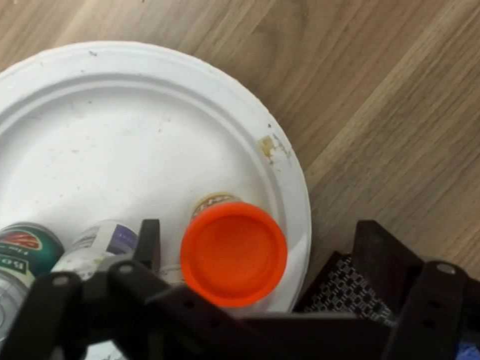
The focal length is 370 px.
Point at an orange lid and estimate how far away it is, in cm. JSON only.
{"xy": [233, 246], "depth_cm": 17.2}
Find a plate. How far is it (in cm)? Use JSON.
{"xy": [113, 130], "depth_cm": 20.9}
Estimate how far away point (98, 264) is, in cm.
15.5
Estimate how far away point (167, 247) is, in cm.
22.6
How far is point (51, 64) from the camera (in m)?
0.181
